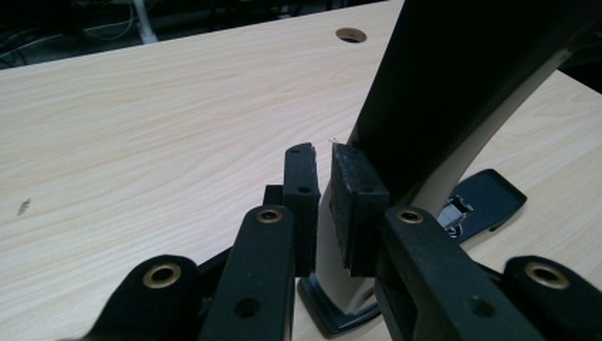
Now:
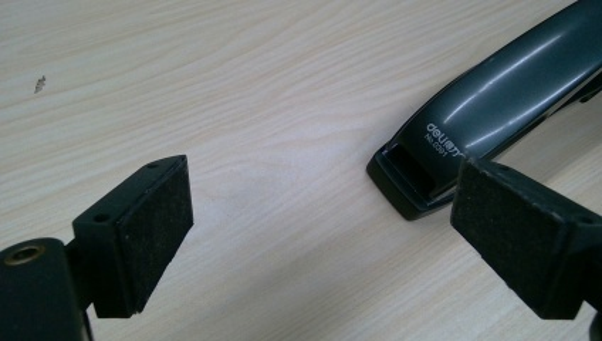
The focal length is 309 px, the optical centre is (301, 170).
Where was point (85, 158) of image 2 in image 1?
[52, 279]
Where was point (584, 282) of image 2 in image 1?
on the gripper
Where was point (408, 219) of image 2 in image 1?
[327, 338]
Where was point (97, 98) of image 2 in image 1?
[72, 220]
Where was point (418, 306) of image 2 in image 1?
out of view
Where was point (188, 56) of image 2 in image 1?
[157, 180]
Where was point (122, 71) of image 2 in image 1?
[98, 194]
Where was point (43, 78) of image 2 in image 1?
[28, 201]
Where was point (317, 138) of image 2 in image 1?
hidden
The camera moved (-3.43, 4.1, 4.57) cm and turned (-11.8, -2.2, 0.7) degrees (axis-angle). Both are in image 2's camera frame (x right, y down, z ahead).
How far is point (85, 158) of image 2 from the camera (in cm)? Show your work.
Match in image 1: (52, 279)
Lens distortion: small
Corrected for the turn = (52, 279) rotated by (11.8, 2.2, -0.7) degrees = (83, 212)
Disparity in y = 212 - 158 = 54 px
Pixels from centre = 212 - 170 = 42 px
Depth = (focal length * move down - pixels from centre * move ahead) / disparity = (309 * 4.1 - 42 * 4.57) / 54 = (1266.9 - 191.94) / 54 = 1074.96 / 54 = 19.9 cm
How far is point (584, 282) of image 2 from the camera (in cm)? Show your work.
Match in image 1: it moves with the camera, so can't triangulate
Depth by eye ≈ 6.6 cm
